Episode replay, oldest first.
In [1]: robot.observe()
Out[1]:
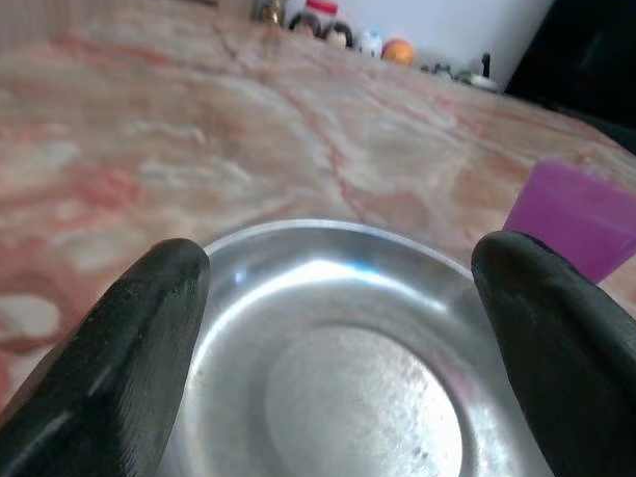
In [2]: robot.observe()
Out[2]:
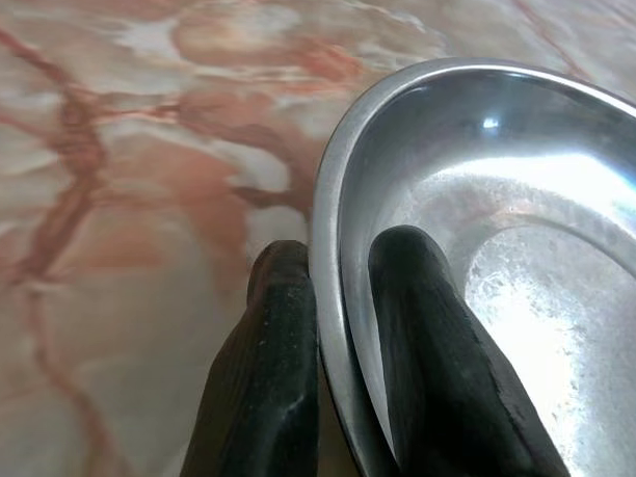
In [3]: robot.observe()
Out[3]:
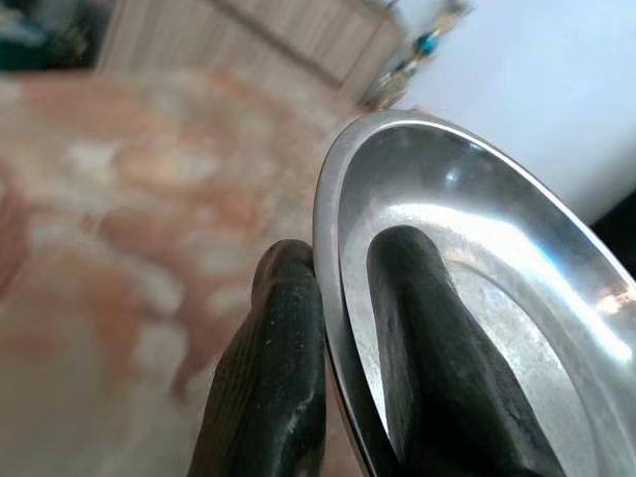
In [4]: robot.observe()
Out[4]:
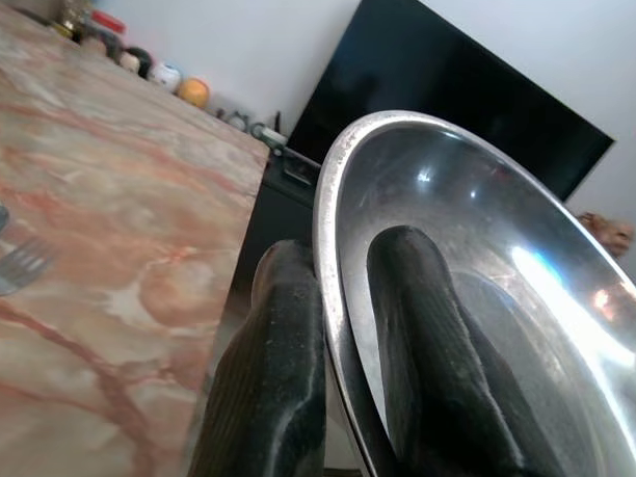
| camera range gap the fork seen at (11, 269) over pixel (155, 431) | 4 cm |
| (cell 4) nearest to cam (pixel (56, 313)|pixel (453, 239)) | pixel (453, 239) |
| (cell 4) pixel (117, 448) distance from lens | 21 cm |
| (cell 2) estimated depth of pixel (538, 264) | 15 cm |
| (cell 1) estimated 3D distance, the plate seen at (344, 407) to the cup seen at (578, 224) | 15 cm |
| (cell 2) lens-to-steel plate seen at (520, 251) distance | 15 cm |
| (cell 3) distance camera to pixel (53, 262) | 19 cm |
